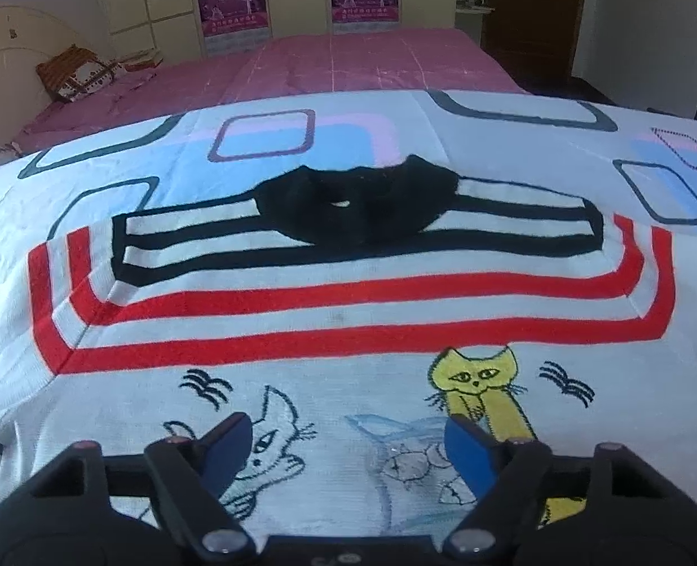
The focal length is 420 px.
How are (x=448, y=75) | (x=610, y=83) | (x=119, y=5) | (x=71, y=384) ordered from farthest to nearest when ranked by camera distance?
(x=610, y=83) → (x=119, y=5) → (x=448, y=75) → (x=71, y=384)

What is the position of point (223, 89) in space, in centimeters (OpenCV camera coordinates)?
(-42.5, -67.2, 129.0)

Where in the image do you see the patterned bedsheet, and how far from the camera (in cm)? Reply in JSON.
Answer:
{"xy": [659, 186], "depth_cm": 34.4}

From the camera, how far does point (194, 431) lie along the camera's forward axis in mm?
184

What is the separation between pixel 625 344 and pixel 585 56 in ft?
11.369

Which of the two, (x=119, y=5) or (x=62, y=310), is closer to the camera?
(x=62, y=310)

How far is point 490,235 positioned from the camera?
0.901ft

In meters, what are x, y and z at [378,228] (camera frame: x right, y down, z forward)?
(0.020, -0.036, 0.278)

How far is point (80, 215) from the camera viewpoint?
13.02 inches

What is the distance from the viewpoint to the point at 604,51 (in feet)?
7.694

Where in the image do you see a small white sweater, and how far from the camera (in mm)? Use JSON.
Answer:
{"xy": [360, 276], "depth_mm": 252}

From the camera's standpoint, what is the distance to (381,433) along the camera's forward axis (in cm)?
18.2

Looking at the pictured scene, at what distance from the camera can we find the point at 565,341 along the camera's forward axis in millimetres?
211

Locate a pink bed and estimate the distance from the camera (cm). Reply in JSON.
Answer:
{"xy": [360, 62], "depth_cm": 128.7}

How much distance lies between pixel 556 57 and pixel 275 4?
83.75 inches

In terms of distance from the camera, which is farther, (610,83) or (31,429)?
(610,83)

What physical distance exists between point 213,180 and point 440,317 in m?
0.235

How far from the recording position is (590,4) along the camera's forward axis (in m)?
2.259

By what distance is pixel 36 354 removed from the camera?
0.209 meters

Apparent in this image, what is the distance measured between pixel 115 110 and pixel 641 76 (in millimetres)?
2971
